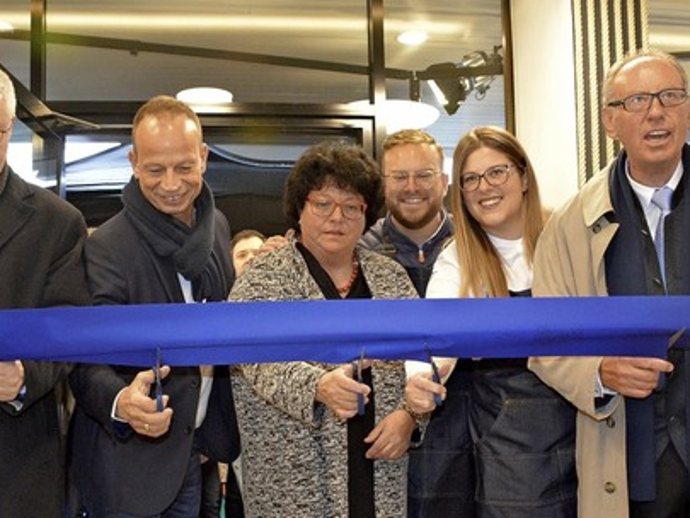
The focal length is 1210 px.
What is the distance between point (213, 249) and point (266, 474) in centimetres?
66

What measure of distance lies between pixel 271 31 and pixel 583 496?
15.0 ft

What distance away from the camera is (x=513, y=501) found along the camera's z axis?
2.80 m

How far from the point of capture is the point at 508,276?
121 inches

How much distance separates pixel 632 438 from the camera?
8.75ft

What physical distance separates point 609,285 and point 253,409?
89 centimetres

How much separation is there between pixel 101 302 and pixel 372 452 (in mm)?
713

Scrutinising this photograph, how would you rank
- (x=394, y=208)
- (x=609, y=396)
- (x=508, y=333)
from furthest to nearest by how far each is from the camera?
1. (x=394, y=208)
2. (x=609, y=396)
3. (x=508, y=333)

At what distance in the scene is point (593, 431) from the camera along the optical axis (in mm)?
2694

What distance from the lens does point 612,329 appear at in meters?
2.24

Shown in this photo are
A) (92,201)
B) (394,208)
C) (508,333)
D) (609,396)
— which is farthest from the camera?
(92,201)

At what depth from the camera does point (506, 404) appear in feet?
9.48

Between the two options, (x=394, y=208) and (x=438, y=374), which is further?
(x=394, y=208)

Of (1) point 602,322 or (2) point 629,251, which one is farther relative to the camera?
(2) point 629,251

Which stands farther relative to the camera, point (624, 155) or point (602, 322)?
point (624, 155)

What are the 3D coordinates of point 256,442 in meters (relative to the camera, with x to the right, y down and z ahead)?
(-0.21, 0.43, 2.87)

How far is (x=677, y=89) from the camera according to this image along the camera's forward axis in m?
2.89

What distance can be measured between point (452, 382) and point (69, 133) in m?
3.69

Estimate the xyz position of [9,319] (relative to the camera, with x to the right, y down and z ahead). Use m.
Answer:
(-0.60, 0.11, 2.15)

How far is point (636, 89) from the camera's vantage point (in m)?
2.90

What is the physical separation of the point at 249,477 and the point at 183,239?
0.59 meters

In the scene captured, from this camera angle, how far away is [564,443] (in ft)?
9.36

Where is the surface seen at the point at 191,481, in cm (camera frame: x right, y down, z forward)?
(-36, 53, 288)
